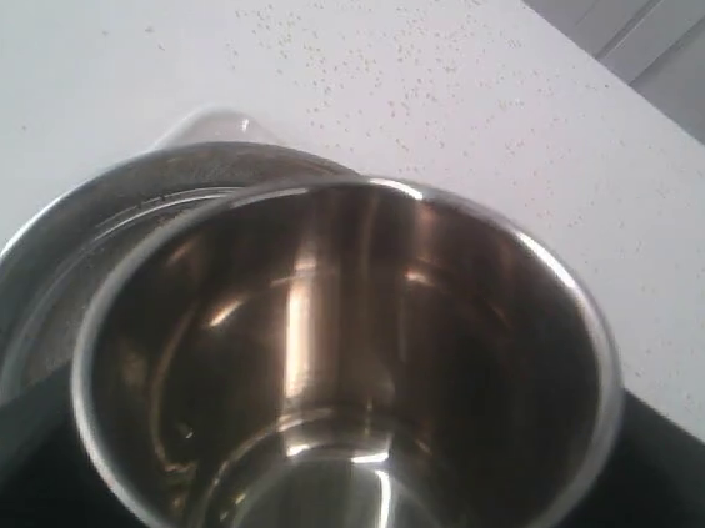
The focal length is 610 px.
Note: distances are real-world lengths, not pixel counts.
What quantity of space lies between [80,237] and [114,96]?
0.358ft

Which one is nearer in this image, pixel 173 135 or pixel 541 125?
pixel 173 135

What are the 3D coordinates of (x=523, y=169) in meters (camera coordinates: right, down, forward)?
(0.114, -0.063, 0.409)

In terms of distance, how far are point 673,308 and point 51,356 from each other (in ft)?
1.154

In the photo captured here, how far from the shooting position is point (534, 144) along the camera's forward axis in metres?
0.423

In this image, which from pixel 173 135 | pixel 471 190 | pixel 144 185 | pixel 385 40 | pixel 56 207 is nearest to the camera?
pixel 56 207

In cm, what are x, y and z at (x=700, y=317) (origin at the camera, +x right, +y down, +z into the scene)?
(21.9, 3.4, 39.4)

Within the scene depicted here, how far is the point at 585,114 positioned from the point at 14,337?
39.1cm

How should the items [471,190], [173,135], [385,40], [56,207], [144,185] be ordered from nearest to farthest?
[56,207], [144,185], [173,135], [471,190], [385,40]

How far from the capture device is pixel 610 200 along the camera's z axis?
418mm

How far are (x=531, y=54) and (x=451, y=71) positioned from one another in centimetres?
7.7

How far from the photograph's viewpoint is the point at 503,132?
0.419 m

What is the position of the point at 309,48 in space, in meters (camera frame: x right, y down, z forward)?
(-0.029, -0.144, 0.404)

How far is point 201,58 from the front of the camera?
14.76 inches

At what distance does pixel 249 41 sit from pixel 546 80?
0.221 m

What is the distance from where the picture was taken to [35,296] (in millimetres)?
269

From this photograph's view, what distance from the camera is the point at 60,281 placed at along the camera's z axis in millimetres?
281

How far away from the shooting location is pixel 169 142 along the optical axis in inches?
13.48

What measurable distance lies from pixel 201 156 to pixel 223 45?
13.6 centimetres

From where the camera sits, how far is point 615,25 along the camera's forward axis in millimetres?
713

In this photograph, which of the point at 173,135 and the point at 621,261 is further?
the point at 621,261

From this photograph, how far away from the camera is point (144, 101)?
13.79 inches

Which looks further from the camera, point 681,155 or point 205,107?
point 681,155
